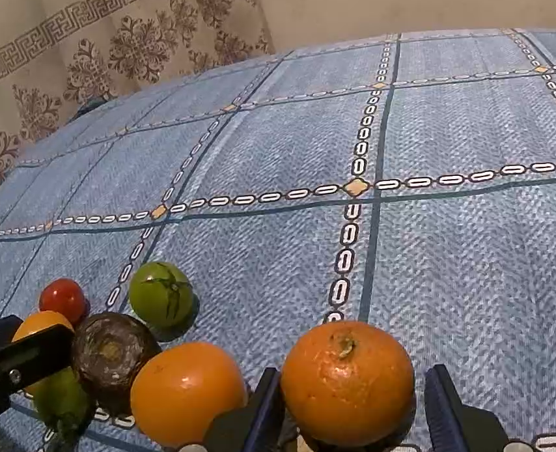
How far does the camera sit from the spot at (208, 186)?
about 9.8 in
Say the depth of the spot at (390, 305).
about 5.6 in
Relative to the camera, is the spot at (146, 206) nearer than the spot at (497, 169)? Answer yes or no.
no
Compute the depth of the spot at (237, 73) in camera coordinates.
about 16.8 in
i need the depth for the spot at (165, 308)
about 6.4 in
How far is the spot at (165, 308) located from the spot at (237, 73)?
about 13.1 in
